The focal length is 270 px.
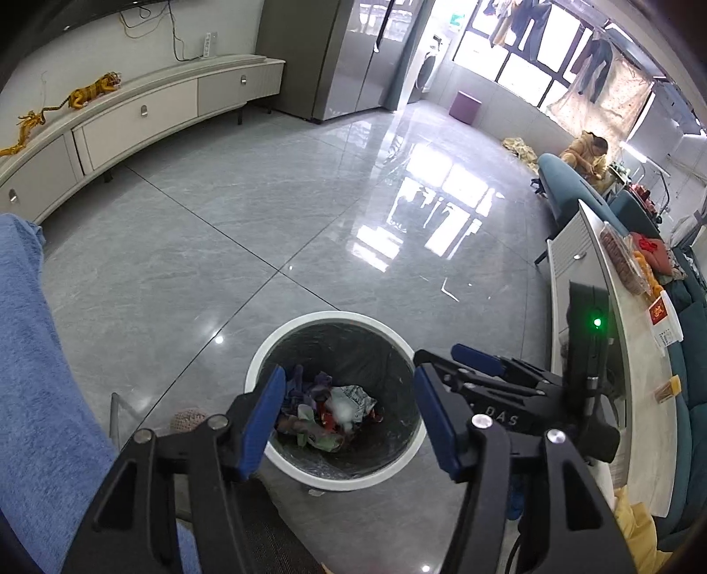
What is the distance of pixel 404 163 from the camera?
1.328 m

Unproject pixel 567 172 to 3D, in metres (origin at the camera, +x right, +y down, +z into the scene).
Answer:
(1.460, -0.836, 1.227)

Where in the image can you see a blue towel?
(40, 375)

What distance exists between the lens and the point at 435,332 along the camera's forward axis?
75.6 centimetres

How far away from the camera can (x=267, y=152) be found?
42.40 inches

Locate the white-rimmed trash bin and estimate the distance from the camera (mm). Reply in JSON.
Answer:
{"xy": [283, 347], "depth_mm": 372}

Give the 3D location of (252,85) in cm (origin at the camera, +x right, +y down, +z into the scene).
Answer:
(-52.0, -113.6, 105.4)

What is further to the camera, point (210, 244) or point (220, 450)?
point (210, 244)

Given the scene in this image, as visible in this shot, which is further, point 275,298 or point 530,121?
point 530,121

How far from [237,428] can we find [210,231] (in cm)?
83.1

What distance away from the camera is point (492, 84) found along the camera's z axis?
2179mm

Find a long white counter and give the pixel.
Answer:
(636, 353)

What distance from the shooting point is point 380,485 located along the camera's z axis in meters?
0.492

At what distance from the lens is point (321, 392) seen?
482mm

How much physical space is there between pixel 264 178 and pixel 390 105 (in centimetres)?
160.7

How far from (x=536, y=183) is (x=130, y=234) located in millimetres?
2926

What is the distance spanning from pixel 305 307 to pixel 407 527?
608 millimetres

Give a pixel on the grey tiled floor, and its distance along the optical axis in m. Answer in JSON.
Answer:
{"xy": [248, 230], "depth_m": 0.796}

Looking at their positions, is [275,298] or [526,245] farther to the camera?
[526,245]

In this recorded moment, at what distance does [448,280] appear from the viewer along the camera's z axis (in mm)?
892

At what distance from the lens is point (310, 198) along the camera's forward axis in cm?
95.2
